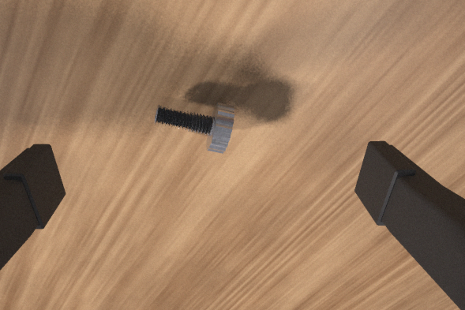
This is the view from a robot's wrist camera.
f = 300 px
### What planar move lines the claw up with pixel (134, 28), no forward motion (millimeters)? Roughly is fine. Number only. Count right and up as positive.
-27, 35

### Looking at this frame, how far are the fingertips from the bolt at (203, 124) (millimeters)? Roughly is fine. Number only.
26

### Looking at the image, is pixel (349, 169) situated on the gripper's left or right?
right

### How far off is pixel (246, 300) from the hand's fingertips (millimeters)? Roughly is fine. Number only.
138

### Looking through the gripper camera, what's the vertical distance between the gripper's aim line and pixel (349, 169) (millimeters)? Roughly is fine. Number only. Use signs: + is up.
-29

